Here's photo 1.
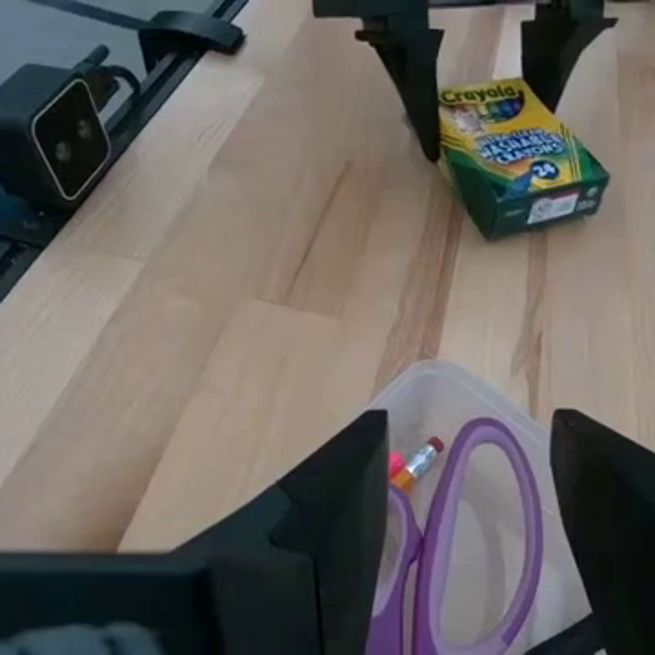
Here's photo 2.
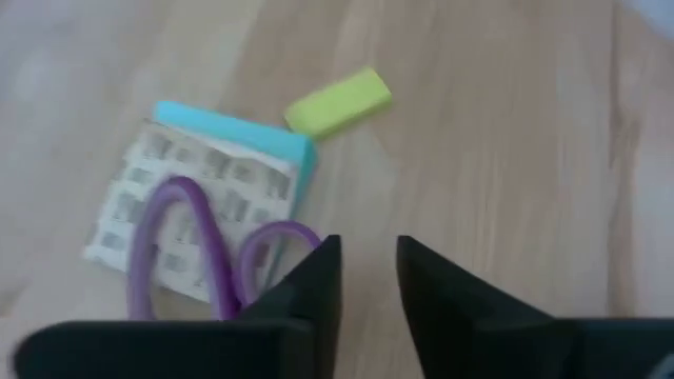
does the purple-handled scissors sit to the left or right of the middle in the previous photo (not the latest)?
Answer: right
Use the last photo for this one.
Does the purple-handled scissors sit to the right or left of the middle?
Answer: left
